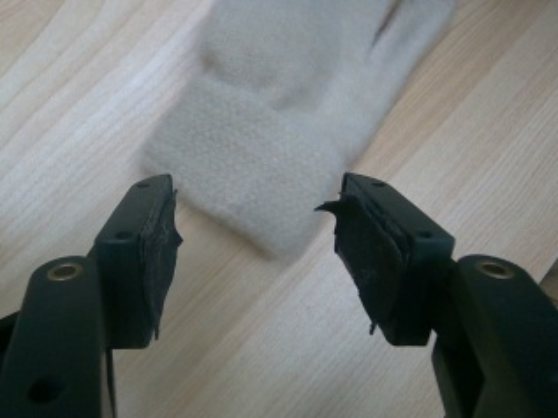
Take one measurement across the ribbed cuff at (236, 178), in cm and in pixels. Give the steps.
Real size ≈ 4.9 cm
Edge pixels: (213, 216), (277, 114)
Apparent size = √((277 − 213)² + (216 − 114)²) = 120 px
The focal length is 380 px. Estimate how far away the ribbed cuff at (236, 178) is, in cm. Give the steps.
Distance = focal length × real size / apparent size = 380 × 4.9 / 120 = 15.5 cm
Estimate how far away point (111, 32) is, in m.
0.175
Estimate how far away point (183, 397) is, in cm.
14.8
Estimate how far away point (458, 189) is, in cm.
17.9
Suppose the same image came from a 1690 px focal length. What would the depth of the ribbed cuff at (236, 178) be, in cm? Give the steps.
Distance = focal length × real size / apparent size = 1690 × 4.9 / 120 = 69.0 cm
